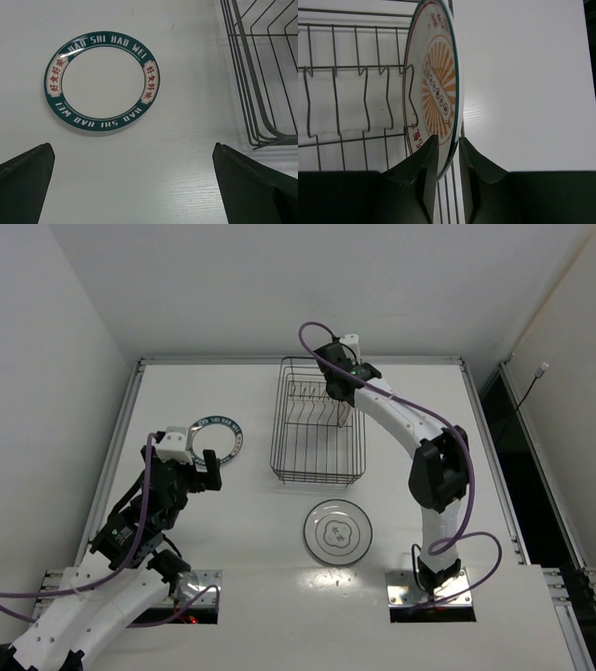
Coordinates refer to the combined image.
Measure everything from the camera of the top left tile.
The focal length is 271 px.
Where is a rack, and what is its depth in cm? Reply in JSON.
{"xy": [293, 54], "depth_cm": 46.2}
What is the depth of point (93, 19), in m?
0.485
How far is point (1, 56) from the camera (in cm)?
45.2
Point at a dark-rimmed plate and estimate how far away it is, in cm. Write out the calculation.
Pixel: (101, 83)
Edges: (44, 81), (159, 81)
Size in the image = 159 - 44 = 115 px
Actual size ≈ 17.9 cm
Distance = focal length · actual size / size in the image = 271 · 17.9 / 115 = 42.2 cm
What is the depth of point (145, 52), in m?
0.447
